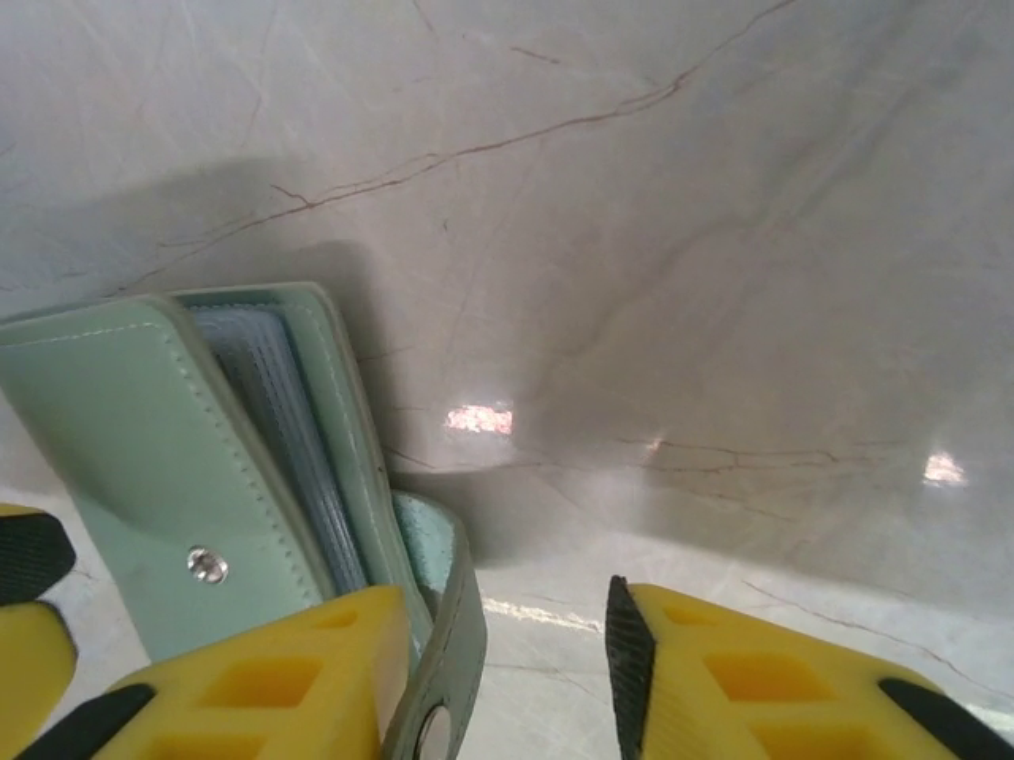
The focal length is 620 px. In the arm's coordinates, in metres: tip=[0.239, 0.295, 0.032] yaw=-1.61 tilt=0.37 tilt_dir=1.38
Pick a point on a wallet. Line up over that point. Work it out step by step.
Wallet: pixel (202, 423)
Going straight down, the gripper lands at: (553, 531)
Error right in the image: about -0.049 m
Error up in the image: about 0.026 m
Image right, in the arm's axes = (cos(yaw), sin(yaw)) = (cos(-1.61), sin(-1.61)) = (-0.039, -0.999)
Image up, in the arm's axes = (-sin(yaw), cos(yaw)) = (0.999, -0.039)
Move = error right * image right + error up * image up = -0.049 * (-0.039, -0.999) + 0.026 * (0.999, -0.039) = (0.028, 0.048) m
New position = tip + move = (0.239, 0.295) + (0.028, 0.048) = (0.267, 0.343) m
Distance to move = sqrt(0.028^2 + 0.048^2) = 0.056 m
Lined up before the move (within 0.02 m)? 0.056 >= 0.02, so no
